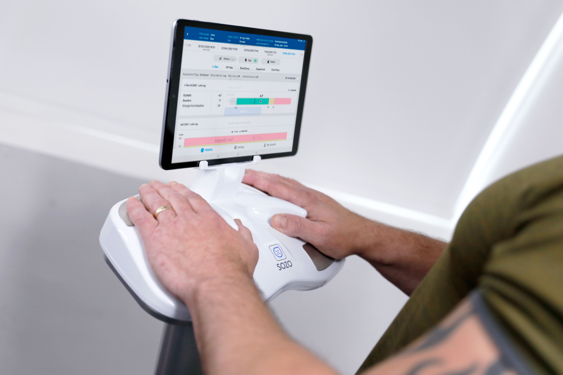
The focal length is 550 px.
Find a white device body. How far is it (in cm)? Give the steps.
Position in the image: (230, 205)
Opposite edges: (105, 252), (343, 261)
Apparent size = √((343 - 105)² + (261 - 252)²) = 238 px
Physical size ≈ 27.4 cm
Distance from the camera = focal length × physical size / apparent size = 550 × 27.4 / 238 = 63.3 cm
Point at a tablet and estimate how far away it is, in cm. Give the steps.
Position in the image: (232, 94)
Opposite edges: (159, 158), (309, 35)
Apparent size = √((309 - 159)² + (158 - 35)²) = 194 px
Physical size ≈ 21.9 cm
Distance from the camera = focal length × physical size / apparent size = 550 × 21.9 / 194 = 62.1 cm
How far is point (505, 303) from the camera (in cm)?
33.6
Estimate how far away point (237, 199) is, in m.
0.675
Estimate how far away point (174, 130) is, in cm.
58.3
